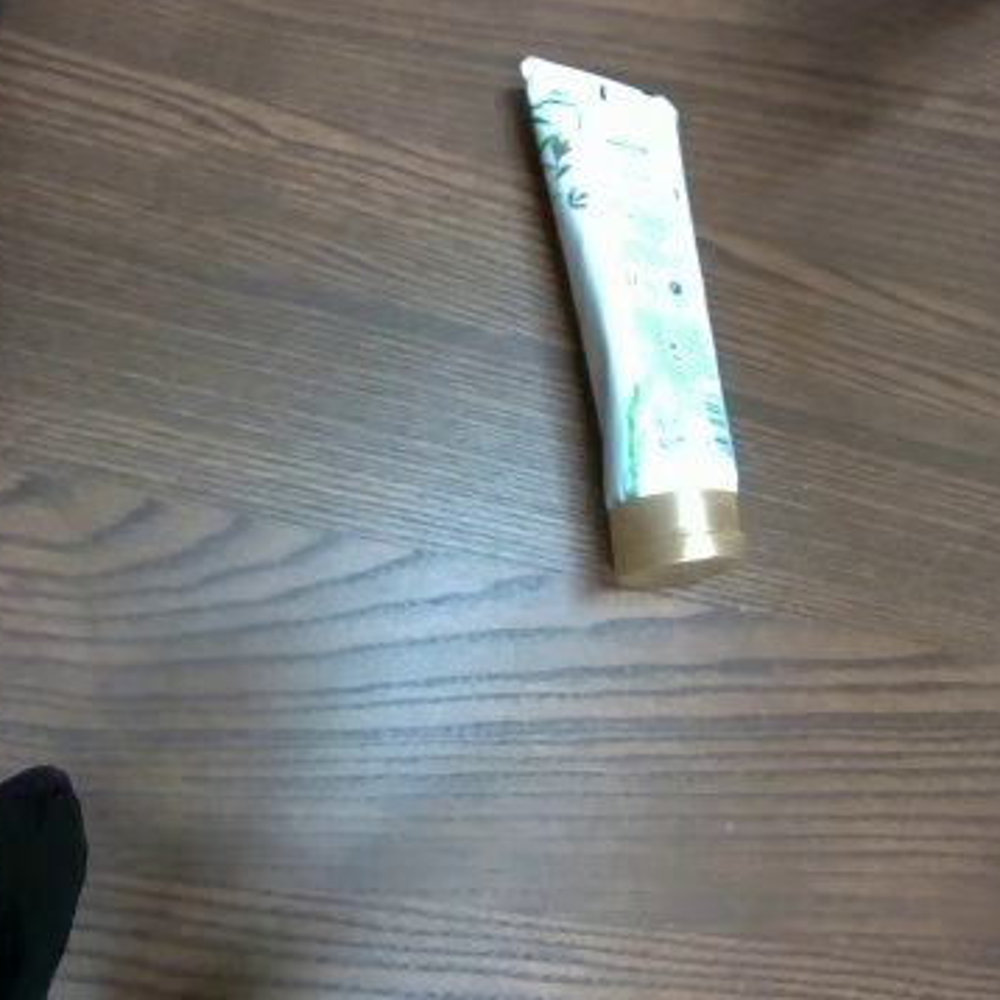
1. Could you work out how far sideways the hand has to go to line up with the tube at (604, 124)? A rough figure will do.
24 mm to the right
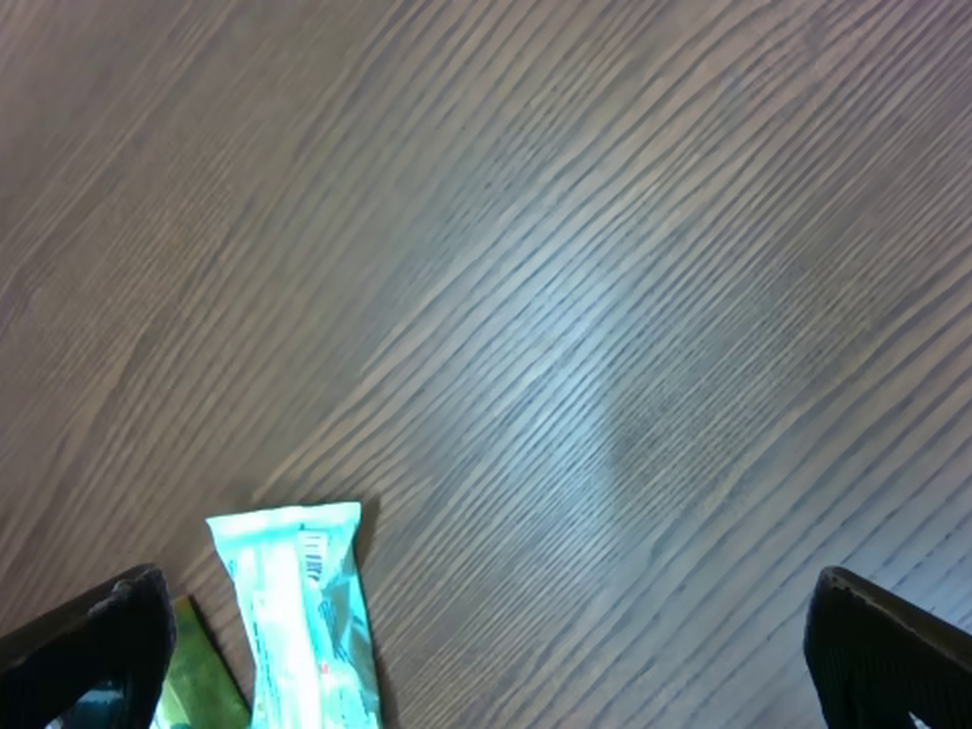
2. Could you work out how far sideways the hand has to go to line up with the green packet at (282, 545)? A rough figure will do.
105 mm to the left
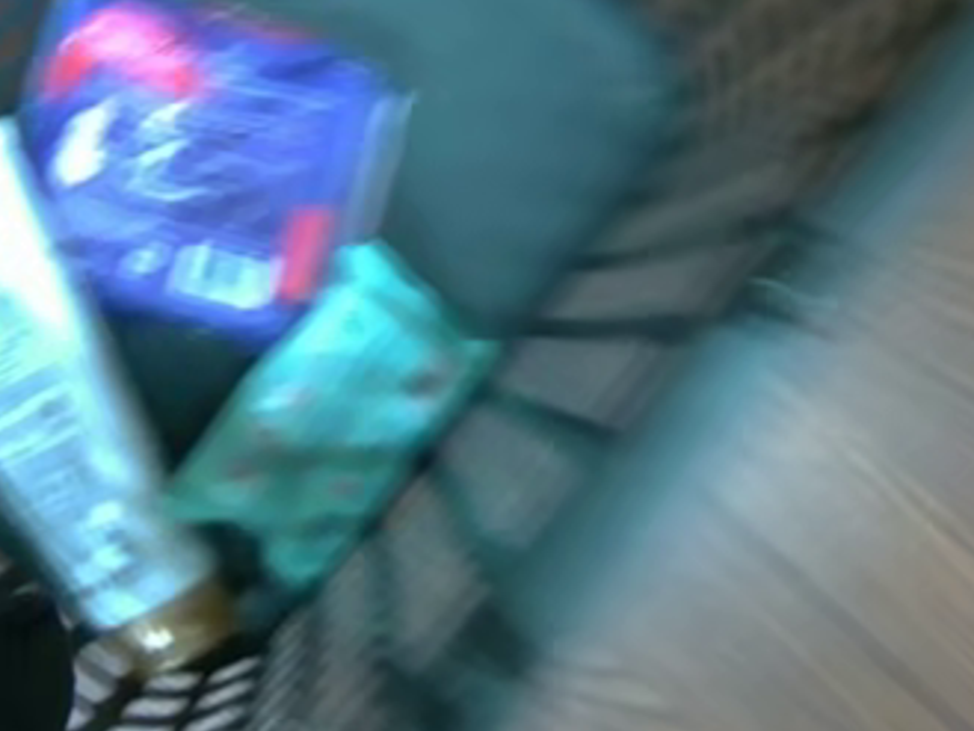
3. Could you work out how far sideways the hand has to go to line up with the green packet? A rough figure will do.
83 mm to the left
